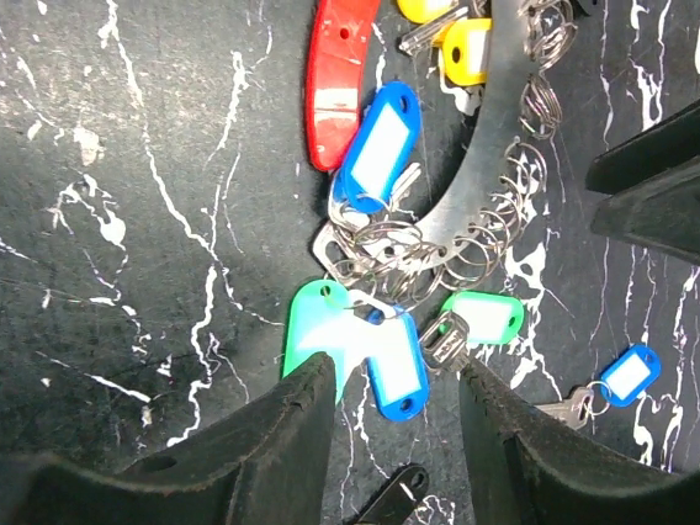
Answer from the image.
- If I poke the right side of the blue tag at pixel column 371, row 169, as seen in the image, does it move closer to the key at pixel column 574, row 406?
[A] no
[B] yes
- A
- Between the yellow tag at pixel column 465, row 43 and the key at pixel column 574, row 406, which would min() with key set to pixel x return, the yellow tag at pixel column 465, row 43 or the key at pixel column 574, row 406?
[A] the yellow tag
[B] the key
- A
- Suppose a cable pulls the yellow tag at pixel column 465, row 43 and the key at pixel column 574, row 406 toward the lens at the same speed. Does the key at pixel column 574, row 406 arrive first?
[A] no
[B] yes
- A
